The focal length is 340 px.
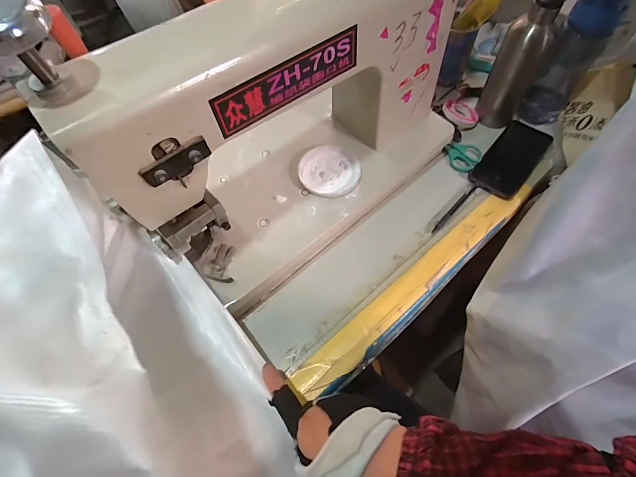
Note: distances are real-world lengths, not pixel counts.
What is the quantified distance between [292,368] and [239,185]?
268mm

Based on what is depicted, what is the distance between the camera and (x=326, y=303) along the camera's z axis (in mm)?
467

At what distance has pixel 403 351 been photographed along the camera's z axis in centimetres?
106.4

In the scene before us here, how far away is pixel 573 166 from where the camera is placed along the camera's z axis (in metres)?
0.474

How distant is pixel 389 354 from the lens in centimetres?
107.1

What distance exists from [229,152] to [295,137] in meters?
0.105

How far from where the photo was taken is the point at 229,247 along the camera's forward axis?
0.462 metres

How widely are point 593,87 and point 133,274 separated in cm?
75.5

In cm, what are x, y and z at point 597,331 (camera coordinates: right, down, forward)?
(42.5, 14.1, 48.8)

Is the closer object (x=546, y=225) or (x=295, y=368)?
(x=295, y=368)

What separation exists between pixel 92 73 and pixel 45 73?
2.7 centimetres

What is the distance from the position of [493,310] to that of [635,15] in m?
0.555

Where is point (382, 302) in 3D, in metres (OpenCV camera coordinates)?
(0.091, 0.088, 0.467)

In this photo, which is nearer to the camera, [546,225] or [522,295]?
[546,225]

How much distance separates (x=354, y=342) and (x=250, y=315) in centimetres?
14.6

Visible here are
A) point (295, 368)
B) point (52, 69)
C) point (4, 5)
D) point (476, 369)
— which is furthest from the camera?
point (476, 369)

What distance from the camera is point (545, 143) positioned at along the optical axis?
1.927 feet

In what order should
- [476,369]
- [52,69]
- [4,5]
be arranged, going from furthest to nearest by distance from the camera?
[476,369] → [52,69] → [4,5]

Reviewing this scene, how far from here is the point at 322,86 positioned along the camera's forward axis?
355mm

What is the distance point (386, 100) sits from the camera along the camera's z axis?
445 mm

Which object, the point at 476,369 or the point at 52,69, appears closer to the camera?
the point at 52,69

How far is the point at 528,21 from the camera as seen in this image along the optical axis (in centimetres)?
45.6

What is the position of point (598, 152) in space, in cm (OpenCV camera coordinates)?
(38.5, -11.9, 43.6)
